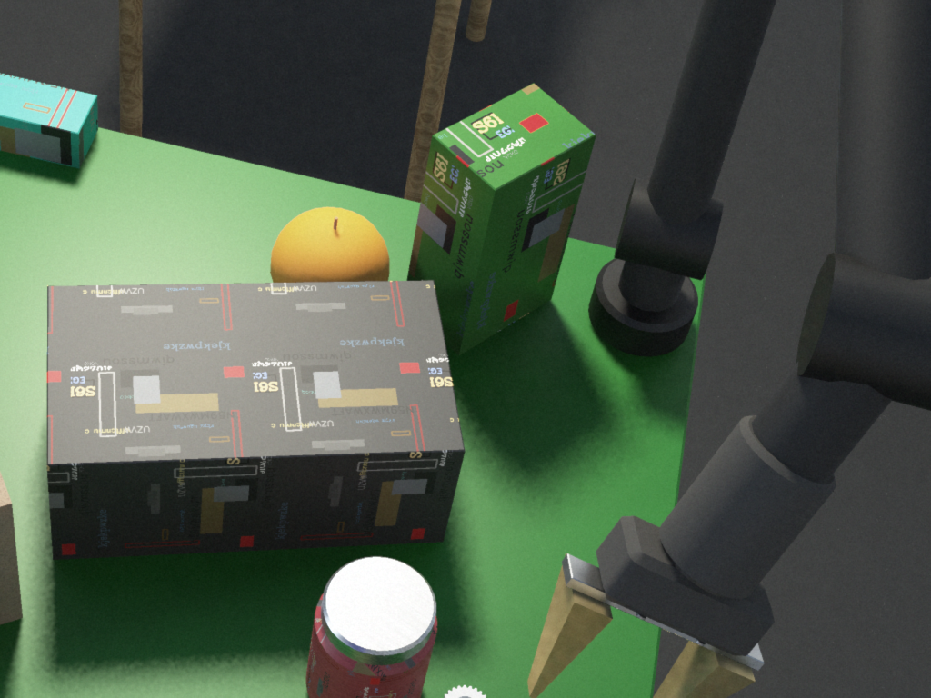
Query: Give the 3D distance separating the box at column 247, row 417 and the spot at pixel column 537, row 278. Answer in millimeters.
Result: 278 mm
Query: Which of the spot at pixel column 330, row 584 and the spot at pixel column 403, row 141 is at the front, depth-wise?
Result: the spot at pixel column 330, row 584
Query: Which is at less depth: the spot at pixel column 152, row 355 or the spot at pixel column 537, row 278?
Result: the spot at pixel column 152, row 355
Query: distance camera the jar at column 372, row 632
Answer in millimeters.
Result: 962 mm
